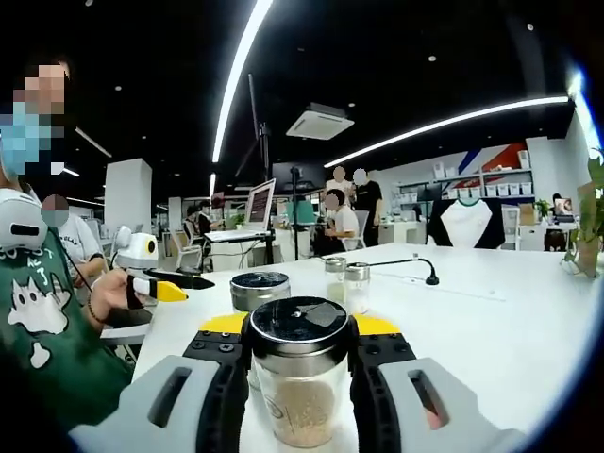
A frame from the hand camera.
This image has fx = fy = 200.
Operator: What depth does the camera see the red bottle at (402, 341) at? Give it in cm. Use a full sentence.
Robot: I'd need a view that shows the red bottle, and this one doesn't.
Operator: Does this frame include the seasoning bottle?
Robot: Yes.
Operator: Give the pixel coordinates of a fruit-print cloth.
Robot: There isn't a fruit-print cloth in this view.
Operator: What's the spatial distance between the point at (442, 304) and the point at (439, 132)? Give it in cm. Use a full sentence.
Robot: The distance separating the point at (442, 304) and the point at (439, 132) is roughly 477.7 cm.
